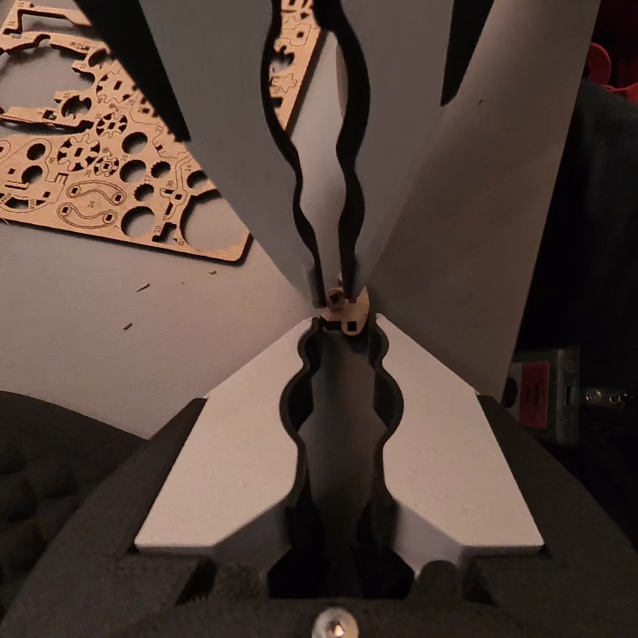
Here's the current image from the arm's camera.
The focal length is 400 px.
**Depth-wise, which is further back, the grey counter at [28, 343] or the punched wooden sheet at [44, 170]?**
the punched wooden sheet

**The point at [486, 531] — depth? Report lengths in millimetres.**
61 mm

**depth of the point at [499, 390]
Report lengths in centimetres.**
13.6 cm

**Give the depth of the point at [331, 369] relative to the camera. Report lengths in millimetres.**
150 mm

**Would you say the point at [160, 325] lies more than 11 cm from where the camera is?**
yes

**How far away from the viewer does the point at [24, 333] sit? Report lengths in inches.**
7.1 in

